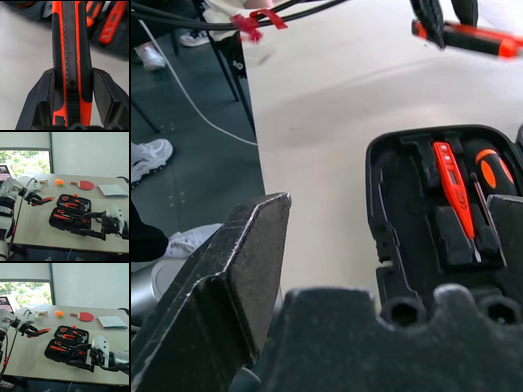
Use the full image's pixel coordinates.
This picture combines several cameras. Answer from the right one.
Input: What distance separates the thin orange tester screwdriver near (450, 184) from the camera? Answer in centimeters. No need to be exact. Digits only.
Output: 27
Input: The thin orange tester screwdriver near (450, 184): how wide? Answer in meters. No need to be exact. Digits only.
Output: 0.02
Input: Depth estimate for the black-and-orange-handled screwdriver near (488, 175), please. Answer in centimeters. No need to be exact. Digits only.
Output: 28
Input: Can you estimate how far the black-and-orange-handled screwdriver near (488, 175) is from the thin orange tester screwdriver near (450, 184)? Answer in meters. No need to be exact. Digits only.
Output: 0.03
